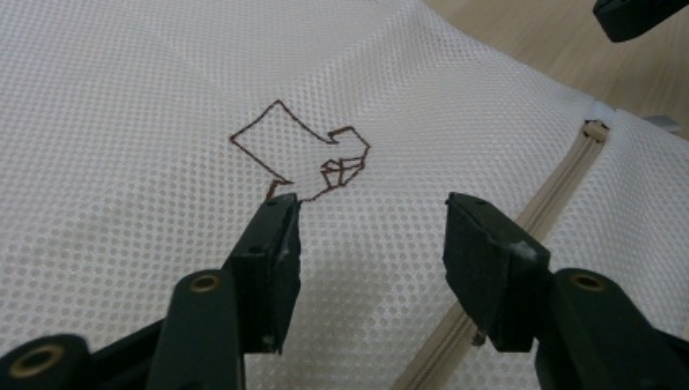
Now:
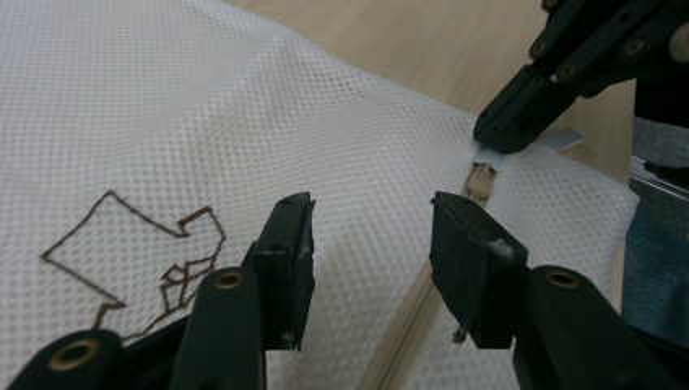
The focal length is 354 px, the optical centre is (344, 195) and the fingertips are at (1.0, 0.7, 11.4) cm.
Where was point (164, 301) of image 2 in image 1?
[326, 181]
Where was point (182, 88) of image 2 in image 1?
[329, 34]
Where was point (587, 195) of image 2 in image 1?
out of view
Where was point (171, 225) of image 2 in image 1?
[322, 134]
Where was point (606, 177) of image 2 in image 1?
out of view
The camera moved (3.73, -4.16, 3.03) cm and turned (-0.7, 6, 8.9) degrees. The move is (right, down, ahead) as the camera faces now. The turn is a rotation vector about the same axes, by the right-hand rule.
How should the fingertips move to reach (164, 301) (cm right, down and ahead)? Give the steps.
Match in image 1: (326, 181)
Lens distortion: small
With the camera's turn undone = (326, 181) rotated by (0.7, -6, -8.9) degrees = (286, 182)
Disparity in x = 286 - 164 = 122 px
Pixels from centre = 286 - 344 = -58 px
Depth = (focal length × move right - pixels from centre × move ahead) / disparity = (354 × 3.73 - (-58) × 3.03) / 122 = (1320.42 - (-175.74)) / 122 = 1496.16 / 122 = 12.3 cm
Right of the camera = (x - centre x) × depth / focal length = (164 - 344) × 12.3 / 354 = -6.3 cm
Down from the camera = (y - centre y) × depth / focal length = (301 - 195) × 12.3 / 354 = 3.7 cm
From the fingertips = (right, down, depth) - fingertips = (-6.3, 3.7, 12.3) - (1.0, 0.7, 11.4) = (-7.3, 3.0, 0.9) cm
Is that point where the fingertips would close? no
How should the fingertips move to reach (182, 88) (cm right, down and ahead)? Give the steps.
Match in image 1: (329, 34)
Lens distortion: small
With the camera's turn undone = (329, 34) rotated by (0.7, -6, -8.9) degrees = (266, 34)
Disparity in x = 266 - 182 = 84 px
Pixels from centre = 266 - 344 = -78 px
Depth = (focal length × move right - pixels from centre × move ahead) / disparity = (354 × 3.73 - (-78) × 3.03) / 84 = (1320.42 - (-236.34)) / 84 = 1556.76 / 84 = 18.5 cm
Right of the camera = (x - centre x) × depth / focal length = (182 - 344) × 18.5 / 354 = -8.5 cm
Down from the camera = (y - centre y) × depth / focal length = (88 - 195) × 18.5 / 354 = -5.6 cm
From the fingertips = (right, down, depth) - fingertips = (-8.5, -5.6, 18.5) - (1.0, 0.7, 11.4) = (-9.5, -6.3, 7.1) cm
Is that point where the fingertips would close? no
